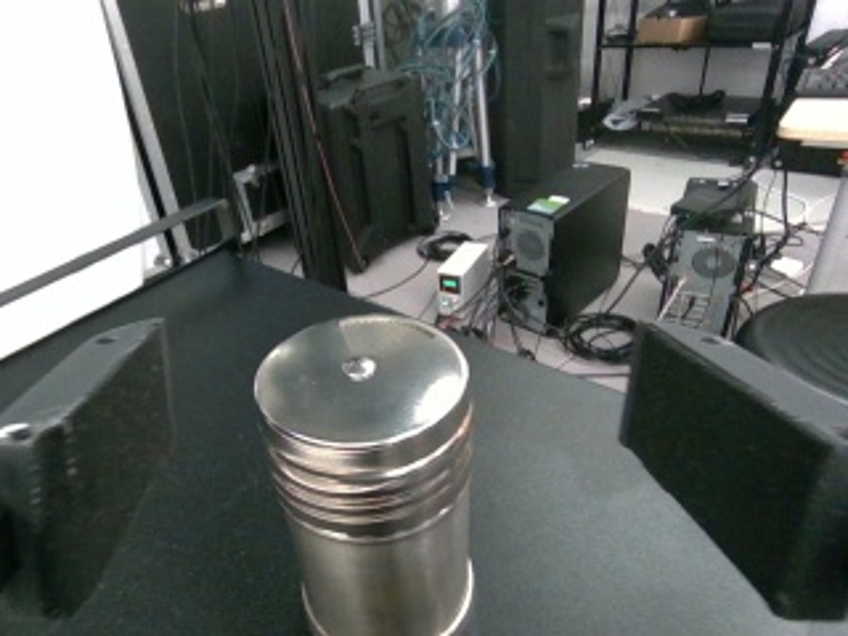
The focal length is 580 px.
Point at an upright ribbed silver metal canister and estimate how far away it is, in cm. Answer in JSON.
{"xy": [367, 465], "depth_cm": 9.5}
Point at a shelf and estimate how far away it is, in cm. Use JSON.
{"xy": [740, 109], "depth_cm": 233.5}
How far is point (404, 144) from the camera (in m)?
1.935
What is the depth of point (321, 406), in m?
0.103
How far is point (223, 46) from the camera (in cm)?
174.1
